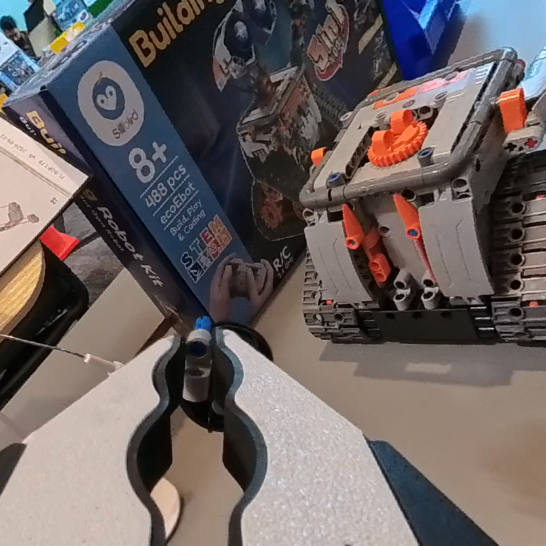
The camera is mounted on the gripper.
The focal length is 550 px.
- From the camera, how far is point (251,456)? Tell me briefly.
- Point (251,456) sits 3.6 in from the camera.
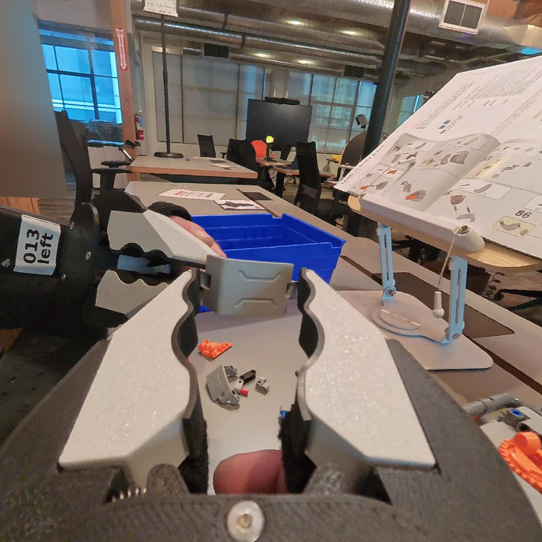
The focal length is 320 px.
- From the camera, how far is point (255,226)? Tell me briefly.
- Point (255,226) sits 27.2 in from the camera.
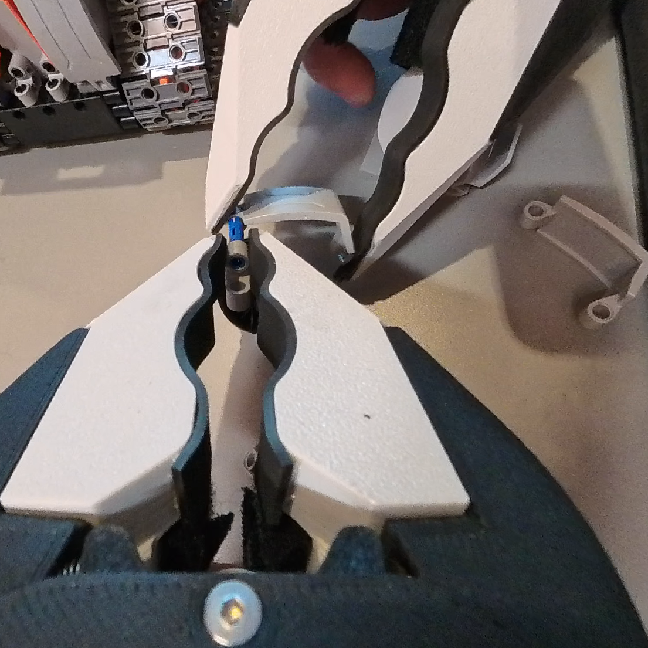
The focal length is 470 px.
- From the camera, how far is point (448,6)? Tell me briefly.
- Point (448,6) sits 5.2 in from the camera.
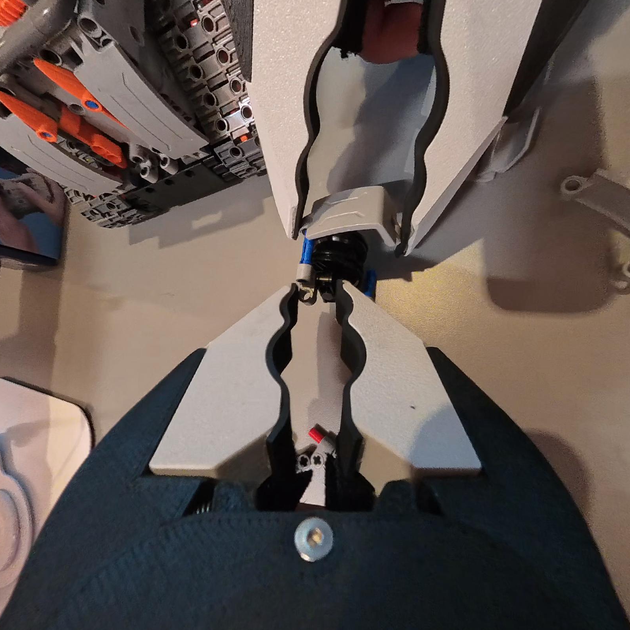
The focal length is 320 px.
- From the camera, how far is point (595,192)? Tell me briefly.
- Point (595,192) sits 5.1 in from the camera.
